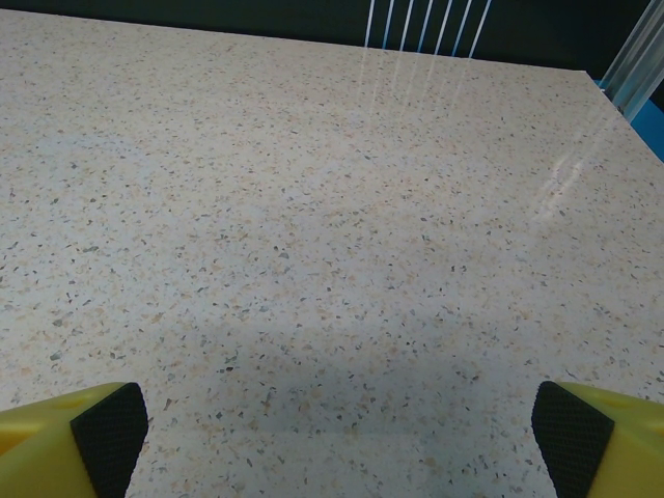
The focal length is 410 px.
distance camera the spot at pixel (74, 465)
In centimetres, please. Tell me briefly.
The depth of the spot at pixel (74, 465) is 7.0 centimetres.
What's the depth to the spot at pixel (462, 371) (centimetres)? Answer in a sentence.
Looking through the camera, the spot at pixel (462, 371) is about 19.0 centimetres away.
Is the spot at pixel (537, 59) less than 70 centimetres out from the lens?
yes
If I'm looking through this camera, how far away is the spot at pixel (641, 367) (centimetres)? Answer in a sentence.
Along the camera's viewing axis, the spot at pixel (641, 367) is 20.2 centimetres out.
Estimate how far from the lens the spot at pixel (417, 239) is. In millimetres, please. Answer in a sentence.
The range from the camera to the spot at pixel (417, 239) is 242 millimetres.
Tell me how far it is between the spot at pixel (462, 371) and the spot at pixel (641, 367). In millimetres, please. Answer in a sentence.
The 3D distance between the spot at pixel (462, 371) and the spot at pixel (641, 367) comes to 95 millimetres.
